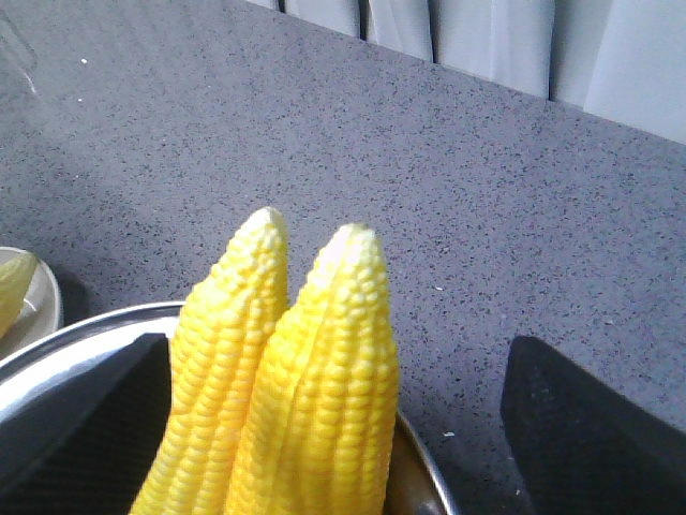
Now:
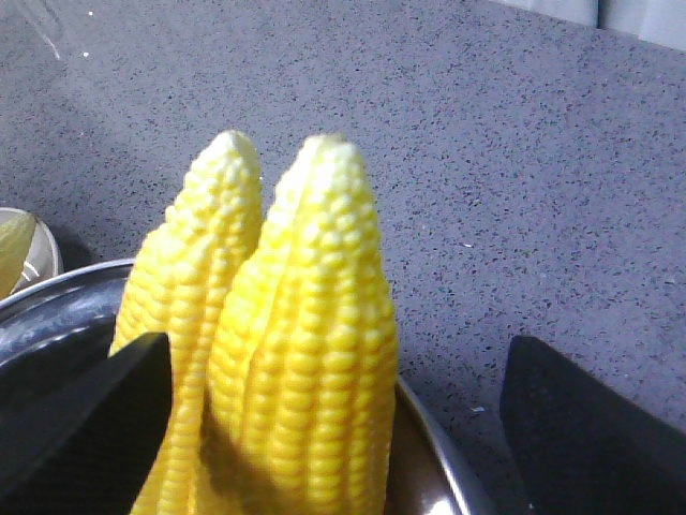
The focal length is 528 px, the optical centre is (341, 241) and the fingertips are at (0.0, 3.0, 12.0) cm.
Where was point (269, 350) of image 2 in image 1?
[309, 379]
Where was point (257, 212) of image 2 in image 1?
[284, 271]
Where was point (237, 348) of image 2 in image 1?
[283, 378]
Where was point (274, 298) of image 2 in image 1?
[314, 341]
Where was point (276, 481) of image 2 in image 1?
[308, 479]
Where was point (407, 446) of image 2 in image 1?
[400, 458]
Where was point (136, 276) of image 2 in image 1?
[187, 320]
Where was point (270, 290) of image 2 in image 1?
[310, 334]
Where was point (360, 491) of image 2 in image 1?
[369, 488]
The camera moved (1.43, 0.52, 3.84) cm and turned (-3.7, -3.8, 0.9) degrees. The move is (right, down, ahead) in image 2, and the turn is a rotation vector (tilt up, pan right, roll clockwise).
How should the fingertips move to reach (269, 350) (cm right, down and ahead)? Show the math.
Match in image 1: (309, 379)
Lens distortion: small
Without the rotation = (309, 379) rotated by (3.7, 3.8, -0.9) degrees = (346, 343)
Shift in x = 346 - 269 = 77 px
Pixels from centre = 346 - 341 = 5 px
Depth = (focal length * move right - pixels from centre * move ahead) / shift = (528 * 1.43 - 5 * 3.84) / 77 = (755.04 - 19.2) / 77 = 735.84 / 77 = 9.6 cm
Right of the camera = (x - centre x) * depth / focal length = (269 - 341) * 9.6 / 528 = -1.3 cm
Down from the camera = (y - centre y) * depth / focal length = (350 - 241) * 9.6 / 528 = 2.0 cm
From the fingertips = (right, down, depth) - fingertips = (-1.3, 2.0, 9.6) - (0.0, 3.0, 12.0) = (-1.3, -1.0, -2.4) cm
Would the fingertips close on that exact spot? no
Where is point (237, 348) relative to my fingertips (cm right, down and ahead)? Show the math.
Match in image 1: (283, 378)
Lens distortion: small
Without the rotation = (283, 378) rotated by (3.7, 3.8, -0.9) degrees = (321, 342)
Shift in x = 321 - 237 = 84 px
Pixels from centre = 321 - 341 = -20 px
Depth = (focal length * move right - pixels from centre * move ahead) / shift = (528 * 1.43 - (-20) * 3.84) / 84 = (755.04 - (-76.8)) / 84 = 831.84 / 84 = 9.9 cm
Right of the camera = (x - centre x) * depth / focal length = (237 - 341) * 9.9 / 528 = -2.0 cm
Down from the camera = (y - centre y) * depth / focal length = (348 - 241) * 9.9 / 528 = 2.0 cm
From the fingertips = (right, down, depth) - fingertips = (-2.0, 2.0, 9.9) - (0.0, 3.0, 12.0) = (-2.0, -1.0, -2.1) cm
Would the fingertips close on that exact spot? maybe
